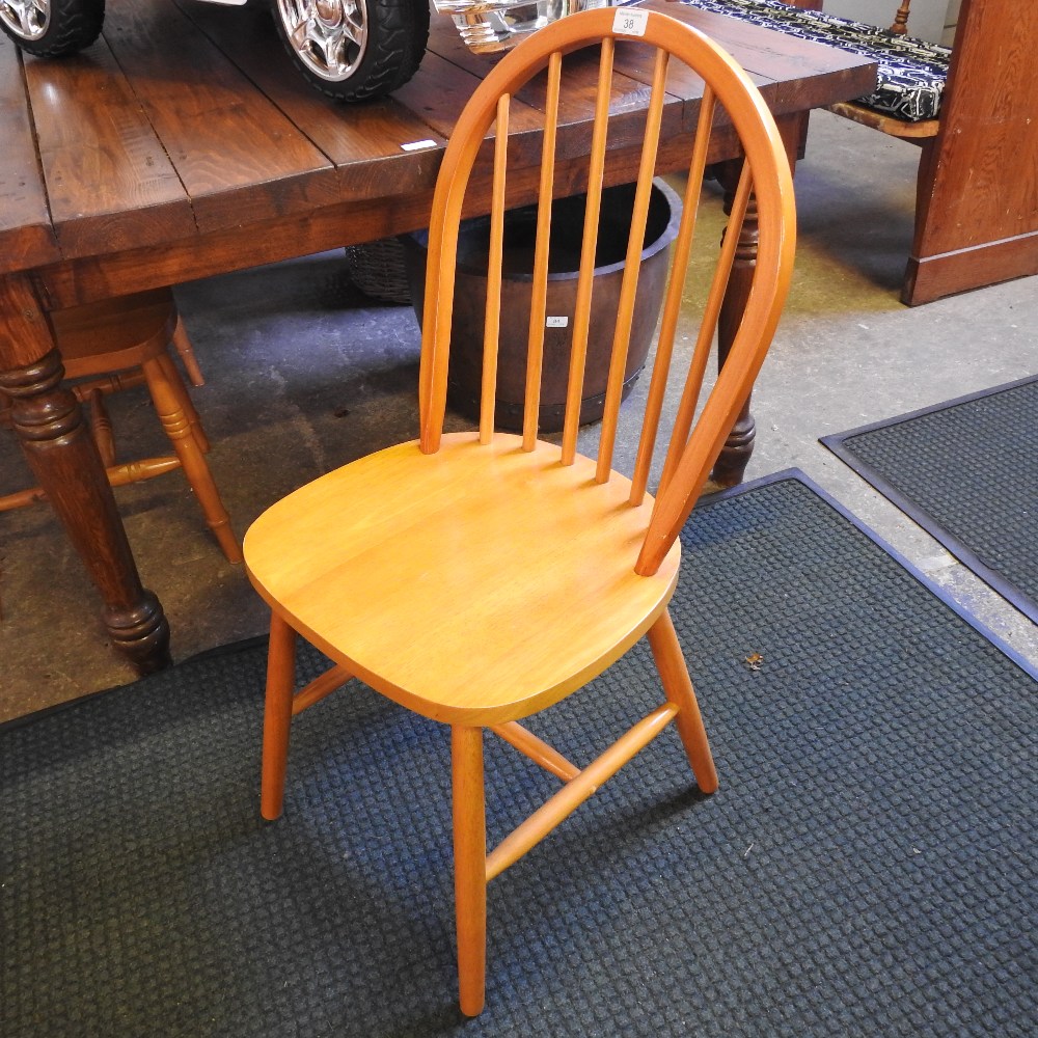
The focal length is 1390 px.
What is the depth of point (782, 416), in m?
2.311
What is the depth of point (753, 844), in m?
1.638
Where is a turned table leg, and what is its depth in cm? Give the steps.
Position in the image: (729, 327)
Edge pixels: (732, 486), (738, 159)
Span in pixels = √((738 − 732)² + (486 − 159)²) = 327 px
Physical span ≈ 45.1 cm
Depth = focal length × physical span / span in pixels = 1390 × 45.1 / 327 = 191.7 cm
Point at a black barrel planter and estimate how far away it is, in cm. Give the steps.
Position in the image: (556, 302)
Edge pixels: (448, 377), (679, 209)
Span in pixels = √((679 − 448)² + (377 − 209)²) = 286 px
Physical span ≈ 44.5 cm
Depth = focal length × physical span / span in pixels = 1390 × 44.5 / 286 = 216.3 cm
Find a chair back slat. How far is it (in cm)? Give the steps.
Position in the image: (632, 269)
Edge pixels: (601, 481), (663, 51)
Span in pixels = √((663 − 601)² + (481 − 51)²) = 434 px
Physical span ≈ 45.3 cm
Depth = focal length × physical span / span in pixels = 1390 × 45.3 / 434 = 145.1 cm
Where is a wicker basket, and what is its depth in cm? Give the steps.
Position in the image: (379, 270)
Edge pixels: (357, 245), (408, 303)
Span in pixels = √((408 − 357)² + (303 − 245)²) = 77 px
Physical span ≈ 14.6 cm
Depth = focal length × physical span / span in pixels = 1390 × 14.6 / 77 = 263.6 cm
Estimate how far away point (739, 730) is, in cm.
176.1
